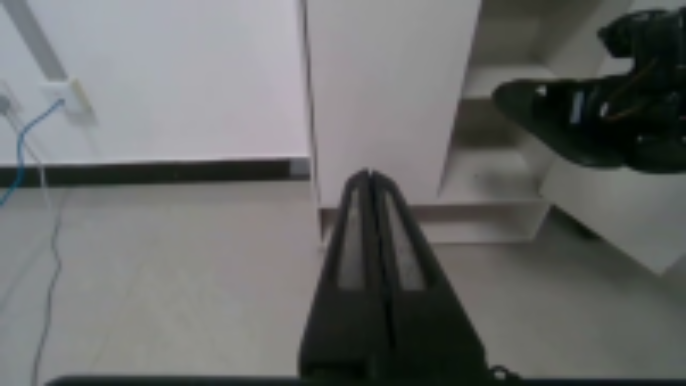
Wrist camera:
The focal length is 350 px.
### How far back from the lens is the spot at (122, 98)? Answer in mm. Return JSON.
{"result_mm": 671}

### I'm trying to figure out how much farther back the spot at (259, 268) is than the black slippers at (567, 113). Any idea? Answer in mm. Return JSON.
{"result_mm": 310}

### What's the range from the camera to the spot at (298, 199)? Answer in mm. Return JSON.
{"result_mm": 761}

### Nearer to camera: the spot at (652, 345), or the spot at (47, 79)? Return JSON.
{"result": "spot at (652, 345)"}

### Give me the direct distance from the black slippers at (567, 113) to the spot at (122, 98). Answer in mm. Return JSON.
{"result_mm": 731}

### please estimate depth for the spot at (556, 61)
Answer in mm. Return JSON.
{"result_mm": 550}

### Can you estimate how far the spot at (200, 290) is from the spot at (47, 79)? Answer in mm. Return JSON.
{"result_mm": 473}

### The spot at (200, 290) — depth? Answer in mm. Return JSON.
{"result_mm": 606}

